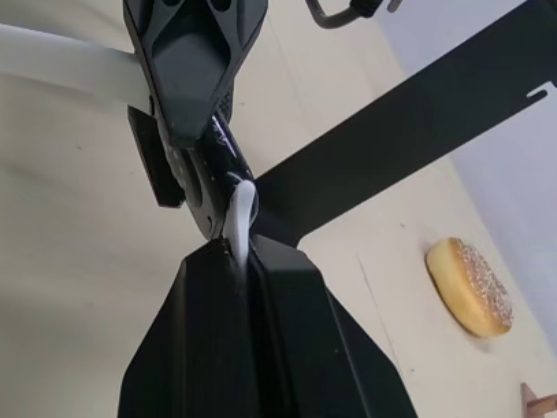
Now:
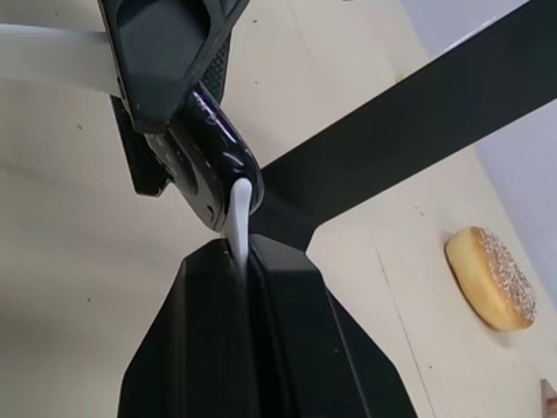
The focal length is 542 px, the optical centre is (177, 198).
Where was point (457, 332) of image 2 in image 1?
[439, 338]
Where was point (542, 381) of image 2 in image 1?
[522, 385]
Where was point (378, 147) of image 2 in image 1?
[356, 162]
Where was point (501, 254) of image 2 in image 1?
[478, 263]
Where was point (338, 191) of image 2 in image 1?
[321, 203]
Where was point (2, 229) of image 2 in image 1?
[13, 242]
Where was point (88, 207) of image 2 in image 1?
[90, 221]
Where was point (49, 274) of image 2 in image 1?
[57, 283]
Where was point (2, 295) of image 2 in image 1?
[15, 301]
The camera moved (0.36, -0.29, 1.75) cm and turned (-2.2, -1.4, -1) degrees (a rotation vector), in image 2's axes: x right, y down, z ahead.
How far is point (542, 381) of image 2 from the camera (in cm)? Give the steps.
Match in image 1: (522, 385)
Lens distortion: too large to triangulate
Estimated depth: about 45.3 cm
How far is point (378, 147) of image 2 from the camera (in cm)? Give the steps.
Match in image 1: (356, 162)
Lens distortion: small
Corrected for the turn = (356, 162) rotated by (2.2, 1.4, 1) degrees = (372, 144)
Parallax in x = 372 - 378 = -6 px, too small to triangulate
Estimated depth: about 22.8 cm
